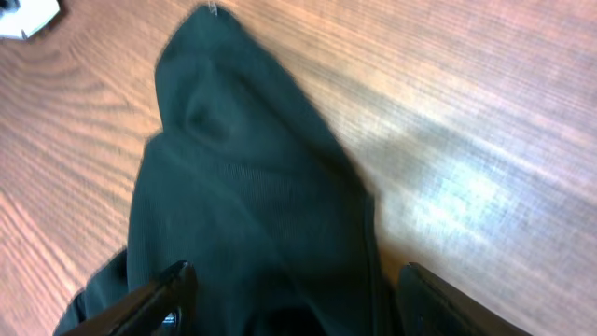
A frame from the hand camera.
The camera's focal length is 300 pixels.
The lateral shift required before the jaws line up with the cloth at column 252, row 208 is 2.0 cm left.
Projected onto the approach axis, the distance from the fingertips to the cloth comes to 4.6 cm.
